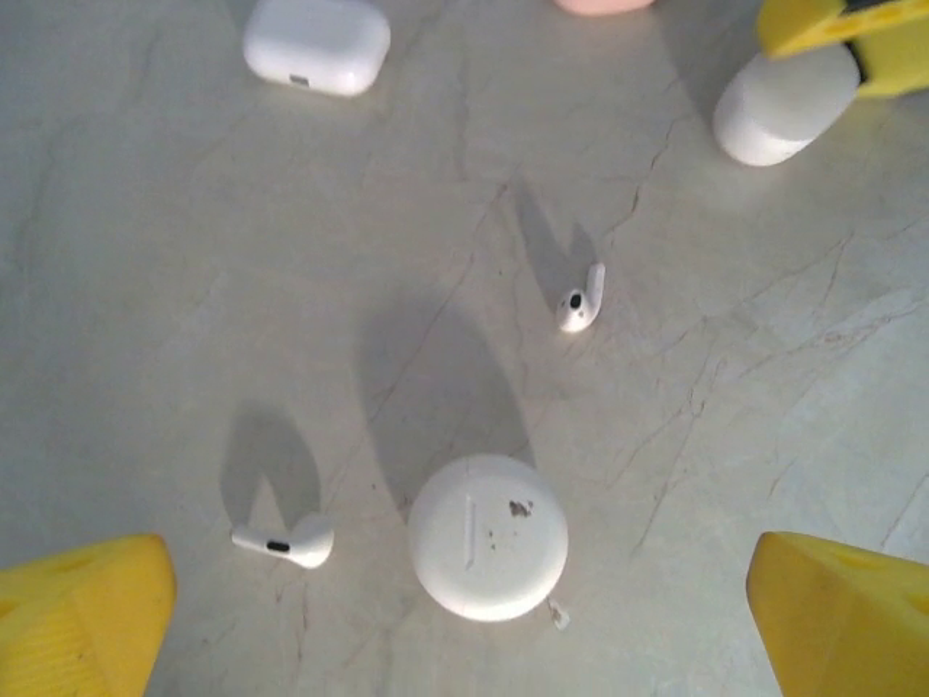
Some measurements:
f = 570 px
Operator: Please check if the round white plastic case's width goes beyond 3 cm.
Robot: yes
Operator: Tell me the distance from the camera to the tiny glossy white plastic earbud.
Robot: 20.3 cm
Operator: how far away is the round white plastic case from the camera in this shot
Robot: 16.8 cm
